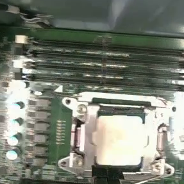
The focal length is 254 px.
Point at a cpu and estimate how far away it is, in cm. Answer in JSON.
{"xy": [118, 139], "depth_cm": 22.0}
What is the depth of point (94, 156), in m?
0.22
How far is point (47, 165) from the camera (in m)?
0.23
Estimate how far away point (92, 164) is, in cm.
22.2
